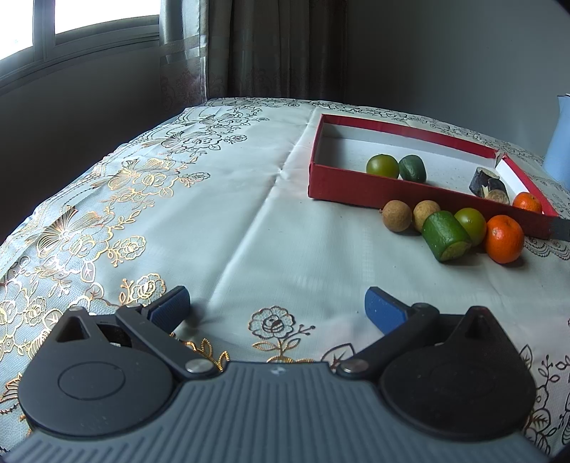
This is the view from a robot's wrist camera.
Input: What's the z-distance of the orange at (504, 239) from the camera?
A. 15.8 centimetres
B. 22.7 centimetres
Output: A. 15.8 centimetres
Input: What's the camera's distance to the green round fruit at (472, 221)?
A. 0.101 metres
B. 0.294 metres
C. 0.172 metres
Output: C. 0.172 metres
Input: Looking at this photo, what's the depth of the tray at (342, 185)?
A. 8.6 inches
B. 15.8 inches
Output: A. 8.6 inches
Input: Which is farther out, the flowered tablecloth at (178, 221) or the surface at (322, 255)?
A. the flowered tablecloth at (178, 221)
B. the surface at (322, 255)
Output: A. the flowered tablecloth at (178, 221)
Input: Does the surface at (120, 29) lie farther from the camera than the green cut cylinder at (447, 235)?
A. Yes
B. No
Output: A. Yes
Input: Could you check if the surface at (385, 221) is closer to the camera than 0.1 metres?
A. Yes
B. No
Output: B. No
